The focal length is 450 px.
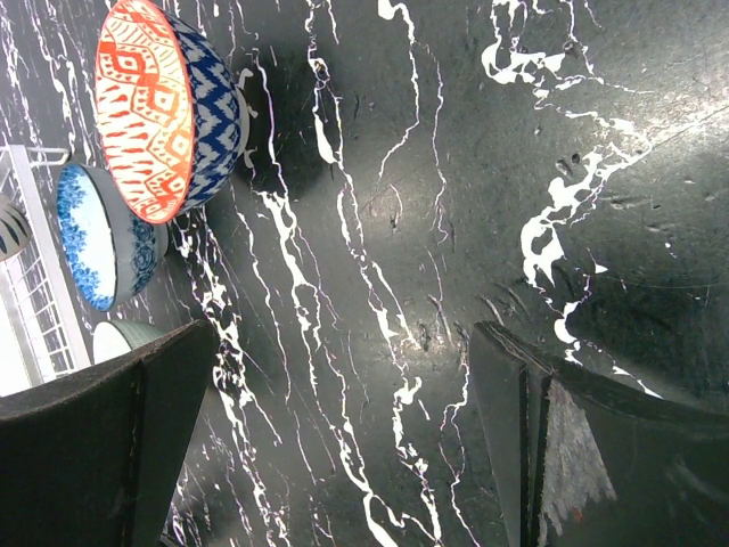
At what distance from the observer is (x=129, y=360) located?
103mm

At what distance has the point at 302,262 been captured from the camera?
0.267 m

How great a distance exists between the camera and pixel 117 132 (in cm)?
28.5

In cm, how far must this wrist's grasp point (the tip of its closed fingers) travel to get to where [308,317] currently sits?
12.8

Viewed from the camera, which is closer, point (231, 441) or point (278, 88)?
point (278, 88)

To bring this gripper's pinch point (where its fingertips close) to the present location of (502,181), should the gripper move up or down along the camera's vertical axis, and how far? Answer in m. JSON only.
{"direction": "up", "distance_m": 0.055}

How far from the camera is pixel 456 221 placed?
194 mm

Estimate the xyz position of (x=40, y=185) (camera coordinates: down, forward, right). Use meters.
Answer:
(-0.122, 0.583, -0.427)

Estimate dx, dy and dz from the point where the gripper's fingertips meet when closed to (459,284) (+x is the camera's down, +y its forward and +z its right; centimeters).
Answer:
(-1.4, 5.0, 5.0)

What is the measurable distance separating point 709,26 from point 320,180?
169 millimetres

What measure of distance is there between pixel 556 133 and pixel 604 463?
126 mm

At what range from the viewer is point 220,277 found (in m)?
0.333

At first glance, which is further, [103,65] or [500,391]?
[103,65]

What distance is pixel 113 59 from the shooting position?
264 millimetres

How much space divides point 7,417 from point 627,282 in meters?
0.170

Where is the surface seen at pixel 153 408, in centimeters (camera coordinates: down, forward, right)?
(3.1, 10.5, -5.0)

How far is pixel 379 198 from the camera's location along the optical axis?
21.9cm

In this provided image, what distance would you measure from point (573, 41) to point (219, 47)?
0.215 meters

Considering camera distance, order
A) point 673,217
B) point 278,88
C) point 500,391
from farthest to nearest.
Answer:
point 278,88 → point 673,217 → point 500,391

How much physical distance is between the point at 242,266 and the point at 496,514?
215mm

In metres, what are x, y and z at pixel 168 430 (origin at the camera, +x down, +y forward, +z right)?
(0.039, 0.114, -0.050)

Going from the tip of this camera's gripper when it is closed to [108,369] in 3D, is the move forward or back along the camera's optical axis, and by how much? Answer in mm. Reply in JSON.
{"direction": "back", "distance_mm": 52}

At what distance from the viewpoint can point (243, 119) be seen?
258 mm

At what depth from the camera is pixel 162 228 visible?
364 millimetres

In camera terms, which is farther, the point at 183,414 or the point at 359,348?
the point at 359,348

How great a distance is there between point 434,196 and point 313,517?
0.248 metres

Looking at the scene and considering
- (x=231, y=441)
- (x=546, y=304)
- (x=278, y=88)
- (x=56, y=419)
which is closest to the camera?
(x=56, y=419)
